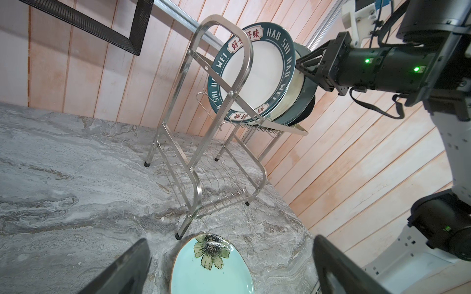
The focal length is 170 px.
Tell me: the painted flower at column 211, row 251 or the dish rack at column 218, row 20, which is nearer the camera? the dish rack
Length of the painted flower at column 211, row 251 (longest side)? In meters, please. around 0.091 meters
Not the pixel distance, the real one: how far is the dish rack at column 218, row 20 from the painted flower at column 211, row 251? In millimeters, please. around 462 millimeters
